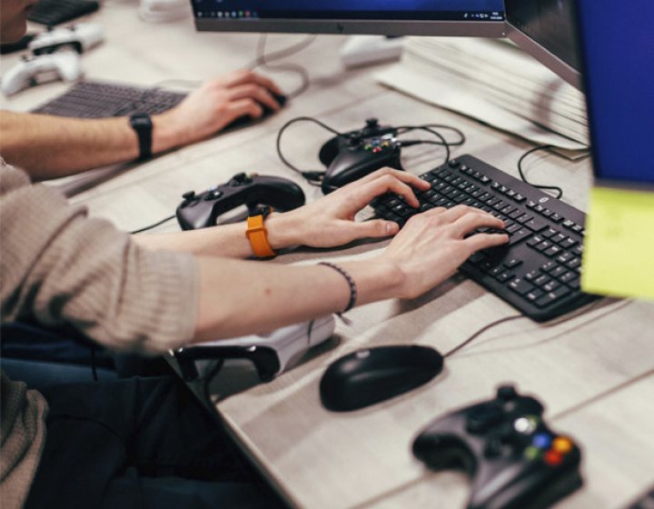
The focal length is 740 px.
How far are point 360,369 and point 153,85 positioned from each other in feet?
3.54

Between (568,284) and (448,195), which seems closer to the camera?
(568,284)

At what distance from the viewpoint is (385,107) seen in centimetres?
132

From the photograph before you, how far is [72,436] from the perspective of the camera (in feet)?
3.01

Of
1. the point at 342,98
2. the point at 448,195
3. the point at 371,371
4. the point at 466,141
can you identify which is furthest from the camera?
the point at 342,98

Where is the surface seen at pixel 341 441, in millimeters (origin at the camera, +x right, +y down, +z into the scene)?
(13, 175, 692)

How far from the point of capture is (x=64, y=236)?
2.33ft

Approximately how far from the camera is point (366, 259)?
34.7 inches

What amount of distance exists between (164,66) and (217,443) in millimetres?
988

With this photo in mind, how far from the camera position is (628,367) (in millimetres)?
714

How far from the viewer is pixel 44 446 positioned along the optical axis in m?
0.89

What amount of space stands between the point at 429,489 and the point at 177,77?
47.8 inches

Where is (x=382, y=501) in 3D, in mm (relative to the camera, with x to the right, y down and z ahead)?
(47, 209, 627)

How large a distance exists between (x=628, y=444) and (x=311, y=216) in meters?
0.48

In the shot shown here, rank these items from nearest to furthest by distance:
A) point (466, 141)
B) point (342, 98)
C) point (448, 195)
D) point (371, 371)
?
1. point (371, 371)
2. point (448, 195)
3. point (466, 141)
4. point (342, 98)

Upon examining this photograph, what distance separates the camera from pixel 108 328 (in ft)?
2.30

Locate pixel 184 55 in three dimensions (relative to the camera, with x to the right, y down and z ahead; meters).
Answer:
(-0.33, -0.46, 1.71)

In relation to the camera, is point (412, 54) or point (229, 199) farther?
point (412, 54)

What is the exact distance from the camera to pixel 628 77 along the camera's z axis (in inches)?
29.3

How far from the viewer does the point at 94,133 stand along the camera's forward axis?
4.30ft

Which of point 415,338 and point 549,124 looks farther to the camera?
point 549,124

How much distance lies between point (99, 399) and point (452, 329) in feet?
1.64

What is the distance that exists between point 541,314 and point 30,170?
91 cm
